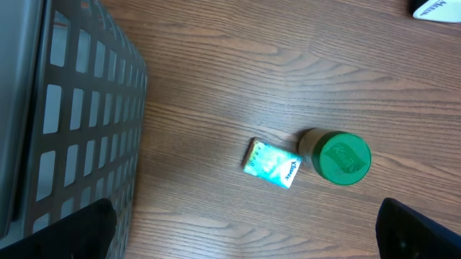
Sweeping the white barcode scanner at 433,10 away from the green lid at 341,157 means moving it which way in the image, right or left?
Right

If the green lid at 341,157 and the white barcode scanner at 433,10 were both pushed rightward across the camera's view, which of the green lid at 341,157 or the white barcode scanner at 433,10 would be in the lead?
The white barcode scanner

